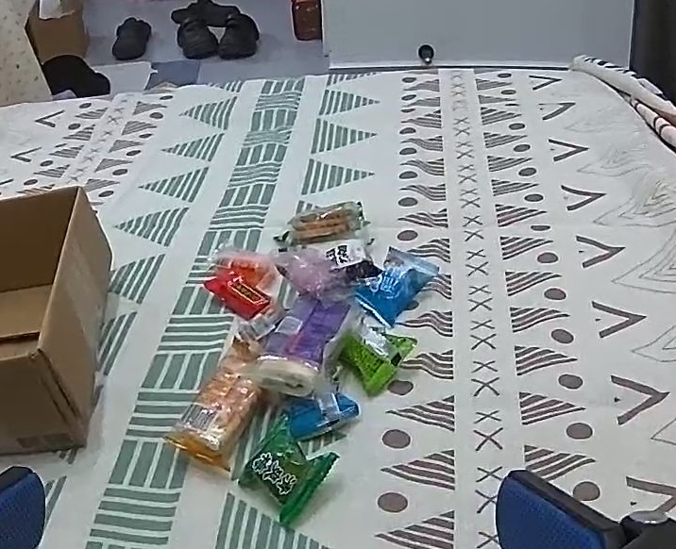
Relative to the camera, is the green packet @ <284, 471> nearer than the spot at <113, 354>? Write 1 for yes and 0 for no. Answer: 1
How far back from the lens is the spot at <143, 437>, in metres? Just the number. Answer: 0.458
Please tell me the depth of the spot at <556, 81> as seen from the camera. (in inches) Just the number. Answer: 31.6
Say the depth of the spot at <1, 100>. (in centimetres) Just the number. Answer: 117.6
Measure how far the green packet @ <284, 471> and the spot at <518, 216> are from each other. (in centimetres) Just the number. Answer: 33.6
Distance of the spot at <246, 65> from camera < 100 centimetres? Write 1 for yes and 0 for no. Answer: 0
